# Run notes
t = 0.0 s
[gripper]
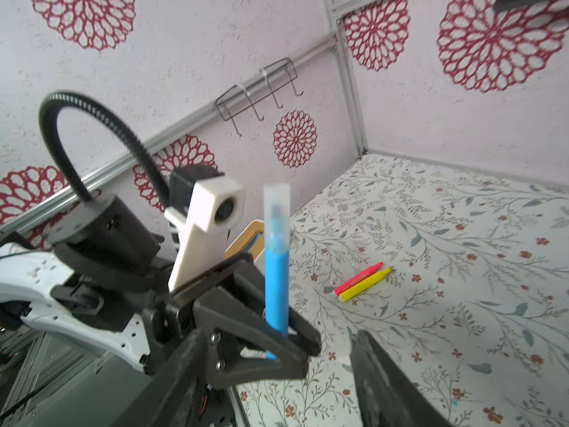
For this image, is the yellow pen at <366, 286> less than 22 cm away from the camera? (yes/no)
No.
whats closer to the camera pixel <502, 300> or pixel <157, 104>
Pixel <502, 300>.
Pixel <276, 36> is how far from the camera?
63.5 cm.
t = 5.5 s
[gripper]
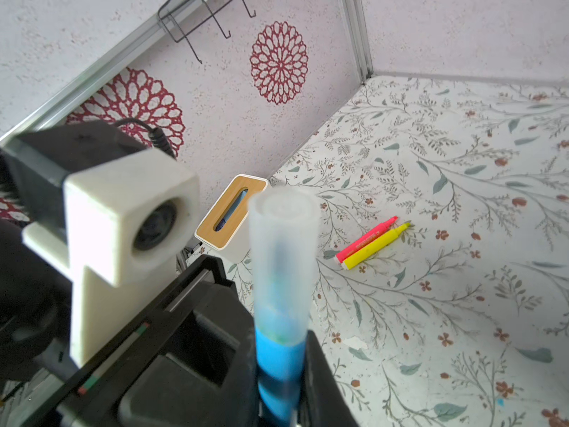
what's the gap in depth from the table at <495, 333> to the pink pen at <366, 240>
11.7 cm.
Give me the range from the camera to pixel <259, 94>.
59.3 cm.
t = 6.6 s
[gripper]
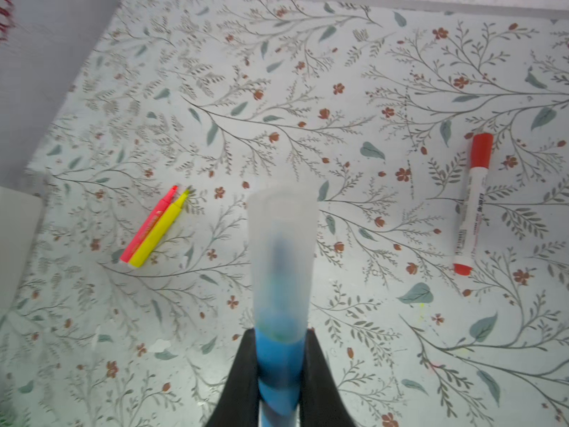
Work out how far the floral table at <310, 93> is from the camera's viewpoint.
33.4 cm.
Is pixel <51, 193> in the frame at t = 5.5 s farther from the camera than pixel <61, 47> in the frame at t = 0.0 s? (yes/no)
No.
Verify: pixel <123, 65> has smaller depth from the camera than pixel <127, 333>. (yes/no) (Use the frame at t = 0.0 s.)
No.
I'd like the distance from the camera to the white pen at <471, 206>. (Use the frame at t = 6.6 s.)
24.6 cm.
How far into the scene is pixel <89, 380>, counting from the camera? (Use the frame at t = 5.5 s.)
9.2 cm.
